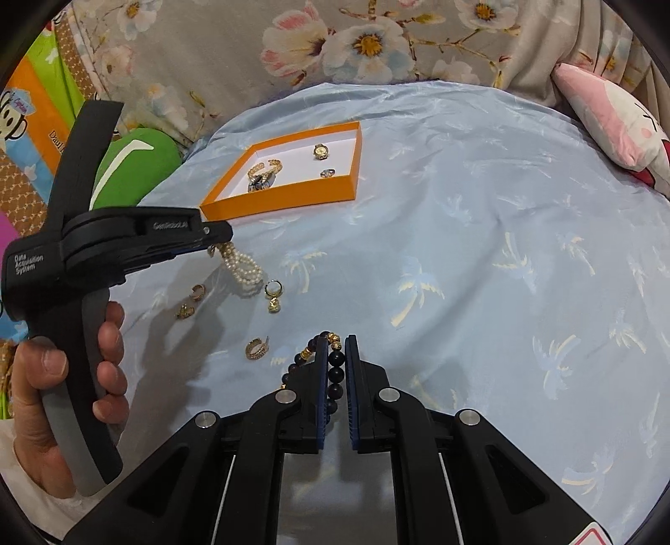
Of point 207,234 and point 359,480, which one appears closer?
point 359,480

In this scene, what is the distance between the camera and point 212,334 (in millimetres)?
197

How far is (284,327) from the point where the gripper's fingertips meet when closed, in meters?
0.07

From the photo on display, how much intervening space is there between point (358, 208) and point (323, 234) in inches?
1.98

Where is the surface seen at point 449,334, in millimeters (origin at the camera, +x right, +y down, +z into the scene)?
(72, 33, 152)

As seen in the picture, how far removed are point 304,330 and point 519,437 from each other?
16.0 cm

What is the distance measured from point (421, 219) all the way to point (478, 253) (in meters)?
0.06

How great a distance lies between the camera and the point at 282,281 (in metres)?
0.22

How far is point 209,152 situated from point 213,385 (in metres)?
0.60

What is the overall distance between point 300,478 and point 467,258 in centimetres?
19.2

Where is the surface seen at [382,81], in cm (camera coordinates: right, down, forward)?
(11.4, -50.1, 49.9)

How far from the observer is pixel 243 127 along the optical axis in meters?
0.55

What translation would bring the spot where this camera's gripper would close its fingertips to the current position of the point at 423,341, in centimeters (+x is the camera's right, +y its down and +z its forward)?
(5.4, 0.1, 2.4)

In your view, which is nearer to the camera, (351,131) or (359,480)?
(359,480)

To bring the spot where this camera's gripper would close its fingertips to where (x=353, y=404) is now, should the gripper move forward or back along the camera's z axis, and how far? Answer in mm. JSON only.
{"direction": "back", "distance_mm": 51}

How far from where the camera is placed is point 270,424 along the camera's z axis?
0.213 feet

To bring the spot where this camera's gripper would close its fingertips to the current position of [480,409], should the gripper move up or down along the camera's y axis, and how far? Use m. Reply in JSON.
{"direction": "down", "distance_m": 0.036}

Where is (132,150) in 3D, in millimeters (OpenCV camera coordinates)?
(-594, -380, 504)

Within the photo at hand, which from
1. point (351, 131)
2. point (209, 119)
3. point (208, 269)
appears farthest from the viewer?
point (209, 119)

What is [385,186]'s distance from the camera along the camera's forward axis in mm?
278

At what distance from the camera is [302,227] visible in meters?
0.26

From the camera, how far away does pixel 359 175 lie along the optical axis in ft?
1.02

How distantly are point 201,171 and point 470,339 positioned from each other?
2.016 ft

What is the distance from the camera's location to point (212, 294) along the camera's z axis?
0.749 feet

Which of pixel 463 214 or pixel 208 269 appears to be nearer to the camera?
pixel 463 214

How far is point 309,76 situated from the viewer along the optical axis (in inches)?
19.52

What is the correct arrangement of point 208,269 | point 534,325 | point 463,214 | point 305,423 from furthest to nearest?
point 208,269, point 463,214, point 534,325, point 305,423
